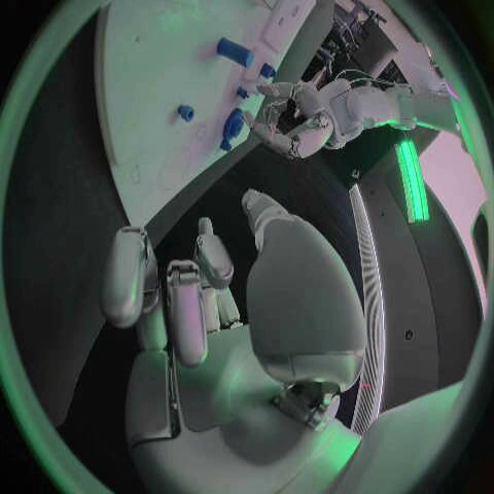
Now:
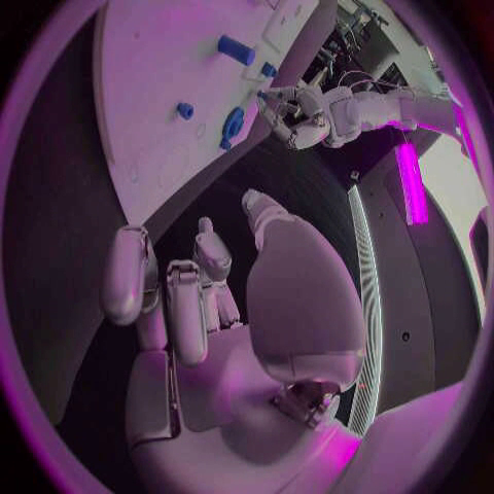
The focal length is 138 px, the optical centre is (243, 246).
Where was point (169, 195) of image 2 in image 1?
[170, 196]
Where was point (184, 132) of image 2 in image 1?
[185, 133]
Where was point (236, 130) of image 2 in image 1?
[236, 131]
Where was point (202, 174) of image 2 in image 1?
[203, 176]
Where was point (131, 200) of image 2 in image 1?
[132, 201]
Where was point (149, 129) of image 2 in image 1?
[151, 130]
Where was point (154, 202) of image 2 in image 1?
[156, 203]
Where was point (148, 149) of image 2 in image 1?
[150, 151]
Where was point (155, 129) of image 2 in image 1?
[157, 130]
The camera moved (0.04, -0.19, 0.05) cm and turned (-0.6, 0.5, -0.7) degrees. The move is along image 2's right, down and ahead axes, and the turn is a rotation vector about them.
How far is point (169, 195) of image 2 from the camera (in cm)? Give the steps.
In image 1: (170, 196)
Lens distortion: too large to triangulate
Depth ≈ 20.9 cm
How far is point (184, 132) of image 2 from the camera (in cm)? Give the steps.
In image 1: (185, 133)
Lens distortion: too large to triangulate
Depth ≈ 14.8 cm
